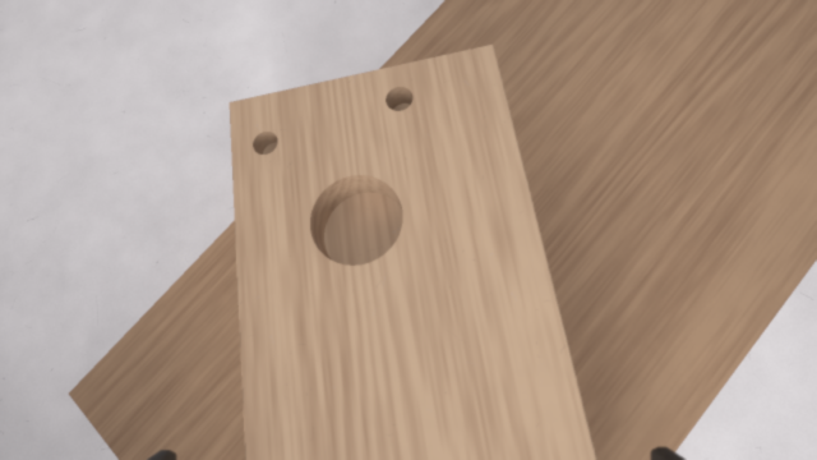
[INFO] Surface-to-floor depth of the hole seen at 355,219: 1.8 centimeters
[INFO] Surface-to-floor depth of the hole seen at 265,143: 1.0 centimeters
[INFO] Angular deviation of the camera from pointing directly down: 19°
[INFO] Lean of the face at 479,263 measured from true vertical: 90°
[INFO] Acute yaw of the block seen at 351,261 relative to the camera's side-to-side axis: 81°
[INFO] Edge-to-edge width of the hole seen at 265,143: 1.1 centimeters
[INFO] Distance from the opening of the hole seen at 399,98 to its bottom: 1.3 centimeters
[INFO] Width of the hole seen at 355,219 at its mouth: 3.6 centimeters
